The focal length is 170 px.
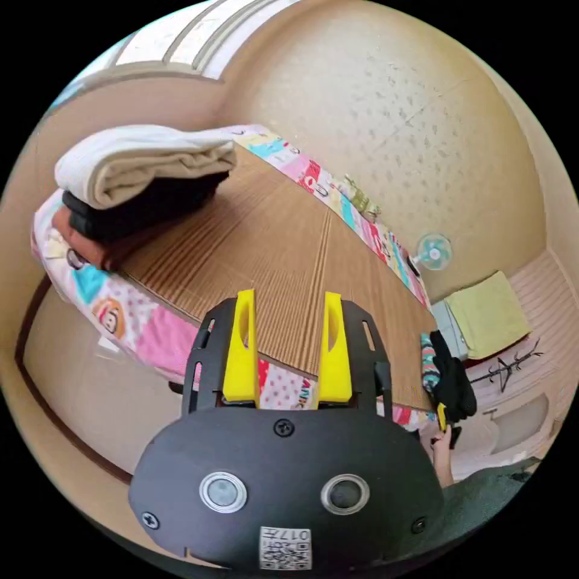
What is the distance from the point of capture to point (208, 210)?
46.5 cm

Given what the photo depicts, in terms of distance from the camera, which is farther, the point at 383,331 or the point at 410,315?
the point at 410,315

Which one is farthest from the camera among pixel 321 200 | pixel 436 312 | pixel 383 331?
pixel 436 312

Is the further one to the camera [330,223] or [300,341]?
[330,223]

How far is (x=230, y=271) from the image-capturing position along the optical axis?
0.42 m

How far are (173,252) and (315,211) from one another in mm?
720

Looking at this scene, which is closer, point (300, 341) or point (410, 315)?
point (300, 341)

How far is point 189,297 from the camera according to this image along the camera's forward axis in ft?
1.10

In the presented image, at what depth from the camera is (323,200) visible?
98.7 centimetres

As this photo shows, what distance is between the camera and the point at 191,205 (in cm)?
42.0

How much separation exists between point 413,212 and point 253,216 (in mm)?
1858

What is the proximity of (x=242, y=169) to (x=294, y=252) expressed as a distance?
1.706 feet

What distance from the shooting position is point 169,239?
0.36 meters

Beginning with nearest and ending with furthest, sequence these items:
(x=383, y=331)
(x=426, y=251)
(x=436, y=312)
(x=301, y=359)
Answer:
1. (x=301, y=359)
2. (x=383, y=331)
3. (x=426, y=251)
4. (x=436, y=312)

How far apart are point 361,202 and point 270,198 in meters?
1.12

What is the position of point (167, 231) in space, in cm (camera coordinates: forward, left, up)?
(35.9, 33.1, 16.6)

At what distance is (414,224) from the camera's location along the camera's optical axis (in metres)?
1.56

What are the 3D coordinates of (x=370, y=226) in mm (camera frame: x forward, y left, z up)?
(1384, -712, 623)

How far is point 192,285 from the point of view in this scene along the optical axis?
0.35 metres

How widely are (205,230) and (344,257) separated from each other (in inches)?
24.04

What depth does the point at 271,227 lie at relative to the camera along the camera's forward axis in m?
0.58

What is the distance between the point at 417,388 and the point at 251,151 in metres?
1.67

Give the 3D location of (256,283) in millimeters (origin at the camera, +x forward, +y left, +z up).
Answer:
(449, 96, 31)
